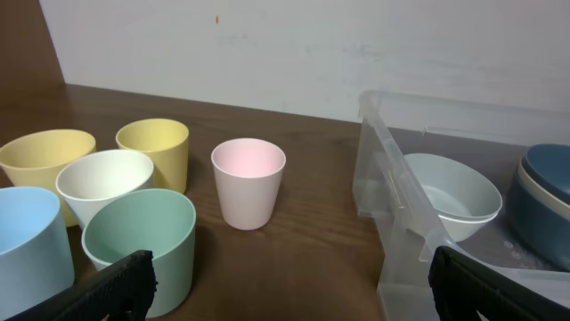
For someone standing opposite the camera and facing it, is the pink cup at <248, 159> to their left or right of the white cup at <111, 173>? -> left
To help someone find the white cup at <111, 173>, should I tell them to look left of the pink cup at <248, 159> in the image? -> yes
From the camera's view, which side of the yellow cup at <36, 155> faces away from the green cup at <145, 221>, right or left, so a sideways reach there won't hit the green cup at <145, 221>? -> left
